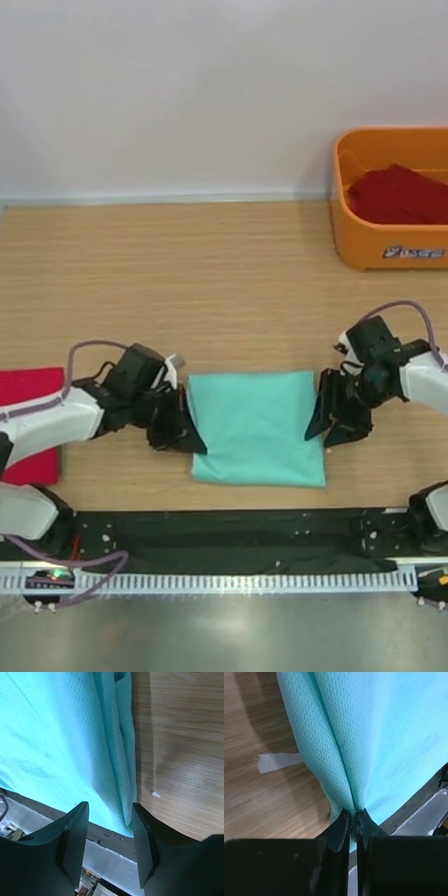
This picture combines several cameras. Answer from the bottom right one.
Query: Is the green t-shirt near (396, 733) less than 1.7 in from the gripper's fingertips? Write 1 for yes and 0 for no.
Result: 0
